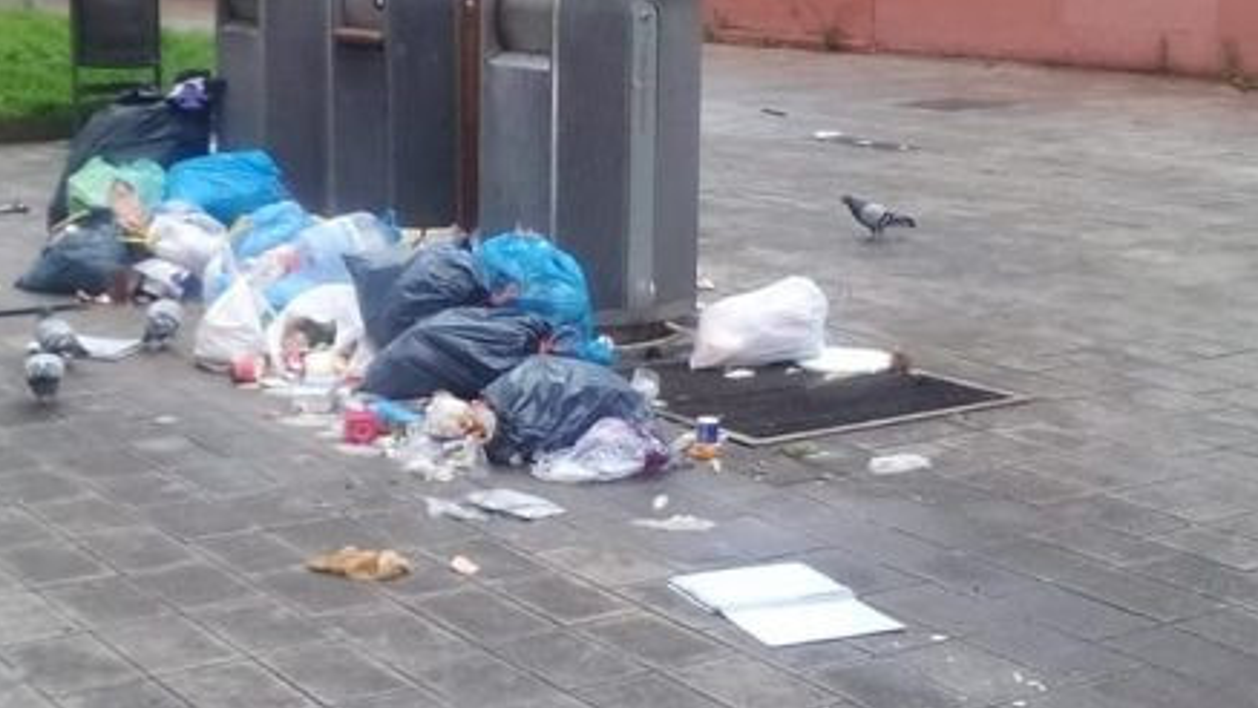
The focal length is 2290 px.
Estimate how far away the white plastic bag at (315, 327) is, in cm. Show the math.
Opposite edges: (267, 327), (365, 327)
Physical size ≈ 33.2 cm
Size in pixels = 365 - 267 = 98 px
Depth = focal length * physical size / size in pixels = 2290 * 33.2 / 98 = 775.8 cm
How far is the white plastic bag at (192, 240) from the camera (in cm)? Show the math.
Opposite edges: (152, 218), (228, 251)
Physical size ≈ 32.6 cm
Size in pixels = sqrt((228 - 152)^2 + (251 - 218)^2) = 83 px
Depth = focal length * physical size / size in pixels = 2290 * 32.6 / 83 = 899.4 cm
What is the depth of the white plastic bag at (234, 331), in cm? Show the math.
Opposite edges: (229, 284), (229, 367)
Physical size ≈ 27.7 cm
Size in pixels = 367 - 284 = 83 px
Depth = focal length * physical size / size in pixels = 2290 * 27.7 / 83 = 764.3 cm
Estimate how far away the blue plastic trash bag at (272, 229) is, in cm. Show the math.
Opposite edges: (232, 251), (313, 215)
Physical size ≈ 34.0 cm
Size in pixels = sqrt((313 - 232)^2 + (251 - 215)^2) = 89 px
Depth = focal length * physical size / size in pixels = 2290 * 34.0 / 89 = 874.8 cm
